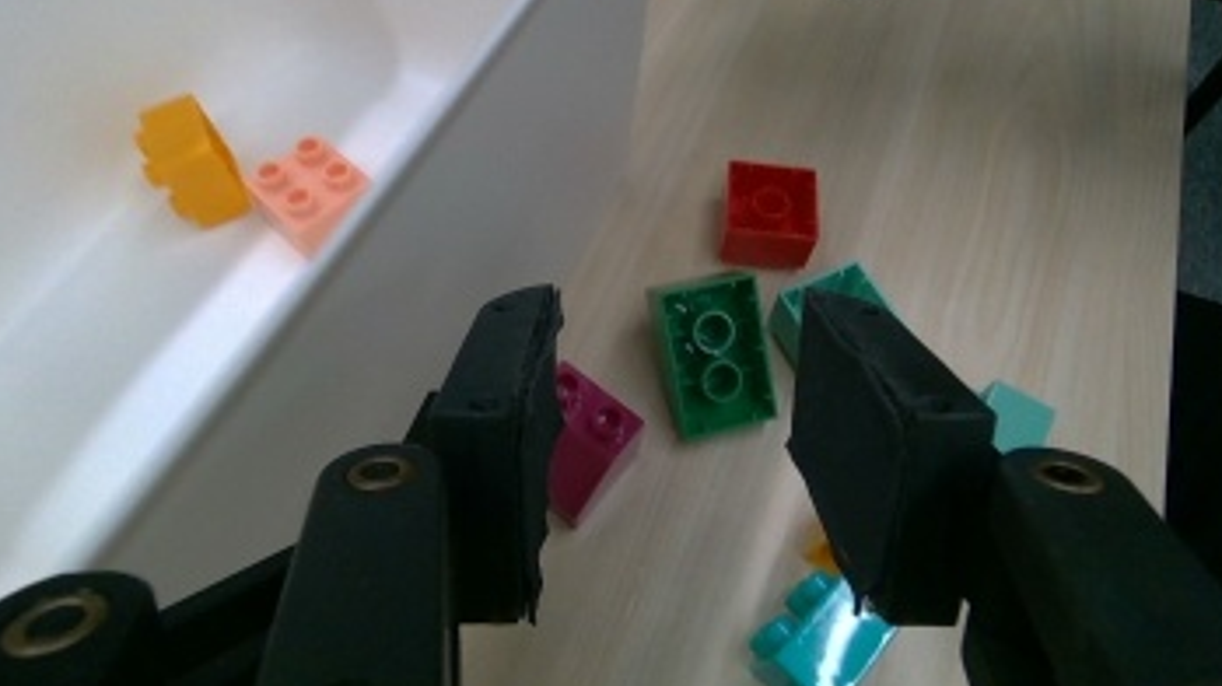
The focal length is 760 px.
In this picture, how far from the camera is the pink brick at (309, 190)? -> Roughly 257mm.
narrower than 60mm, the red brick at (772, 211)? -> Yep.
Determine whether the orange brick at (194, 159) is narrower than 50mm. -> Yep.
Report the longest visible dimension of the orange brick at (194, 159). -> About 45mm, I think.
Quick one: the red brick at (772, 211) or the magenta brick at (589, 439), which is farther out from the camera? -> The red brick sits farther back.
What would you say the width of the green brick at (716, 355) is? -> That'd be about 36mm.
